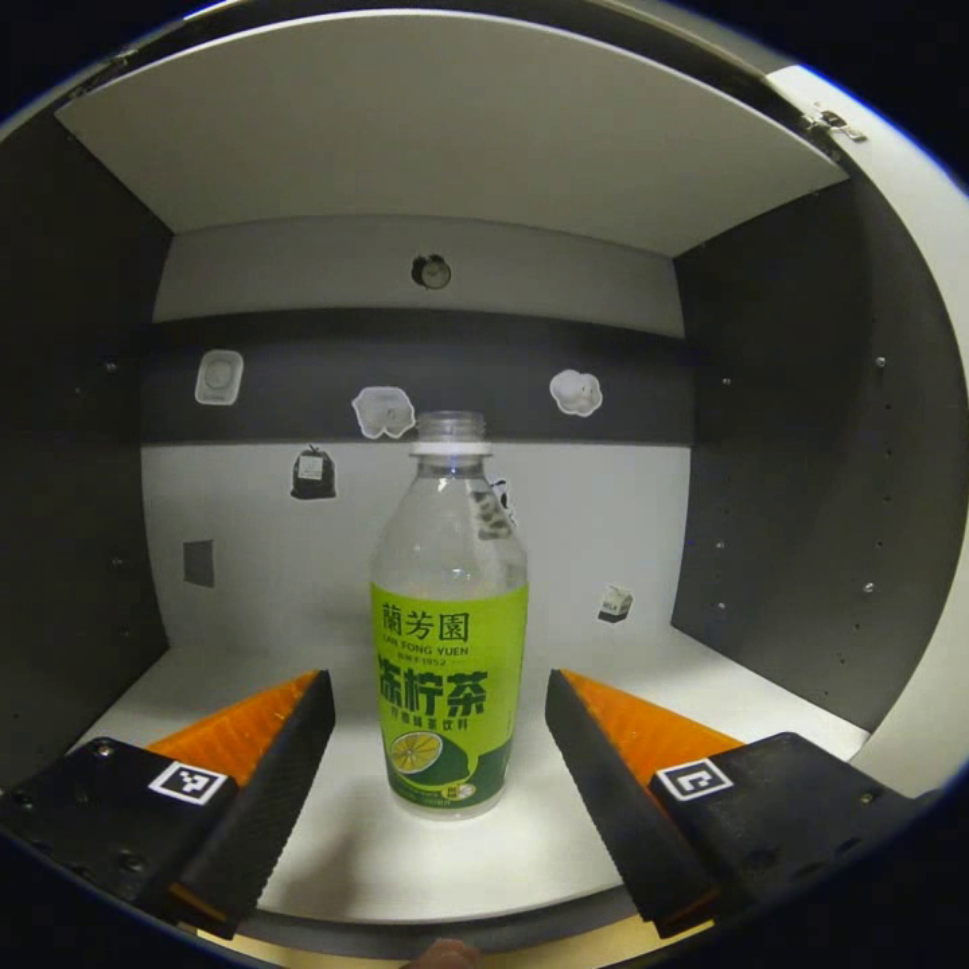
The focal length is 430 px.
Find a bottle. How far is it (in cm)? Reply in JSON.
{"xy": [450, 553], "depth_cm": 13.6}
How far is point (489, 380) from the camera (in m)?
0.323
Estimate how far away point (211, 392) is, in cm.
29.1
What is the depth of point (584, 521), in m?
0.348
